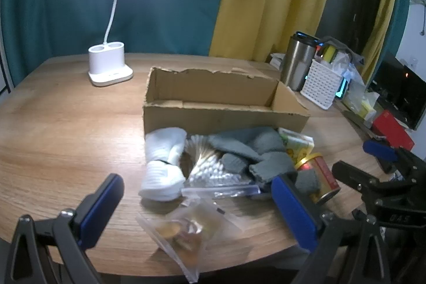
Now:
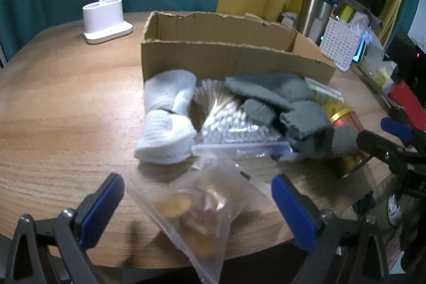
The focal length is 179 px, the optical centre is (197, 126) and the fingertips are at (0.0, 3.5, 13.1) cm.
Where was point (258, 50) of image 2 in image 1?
[237, 111]
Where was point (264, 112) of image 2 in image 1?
[237, 164]
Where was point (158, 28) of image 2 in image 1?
[156, 84]
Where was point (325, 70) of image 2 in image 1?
[298, 120]
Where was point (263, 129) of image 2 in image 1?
[236, 176]
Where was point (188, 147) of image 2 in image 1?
[179, 189]
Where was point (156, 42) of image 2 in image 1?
[156, 106]
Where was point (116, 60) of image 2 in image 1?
[120, 106]
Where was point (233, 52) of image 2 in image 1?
[216, 114]
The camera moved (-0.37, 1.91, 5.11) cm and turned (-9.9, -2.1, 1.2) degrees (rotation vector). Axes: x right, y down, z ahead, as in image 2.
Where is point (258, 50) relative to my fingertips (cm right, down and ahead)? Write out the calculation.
Same point in image 1: (237, 111)
Lens distortion: too large to triangulate
Depth ≈ 16.3 cm
Right of the camera ≈ 6.2 cm
Down from the camera ≈ -7.8 cm
From the fingertips = (right, down, depth) - fingertips = (6.2, -7.8, 16.3) - (0.0, 3.5, 13.1) = (6.2, -11.3, 3.2) cm
If I closed now, would that point be between the fingertips? no
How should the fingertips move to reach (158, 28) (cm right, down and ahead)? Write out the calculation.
Same point in image 1: (156, 84)
Lens distortion: too large to triangulate
Depth ≈ 23.4 cm
Right of the camera ≈ -5.8 cm
Down from the camera ≈ -14.7 cm
From the fingertips = (right, down, depth) - fingertips = (-5.8, -14.7, 23.4) - (0.0, 3.5, 13.1) = (-5.8, -18.2, 10.3) cm
If I closed now, would that point be between the fingertips? no
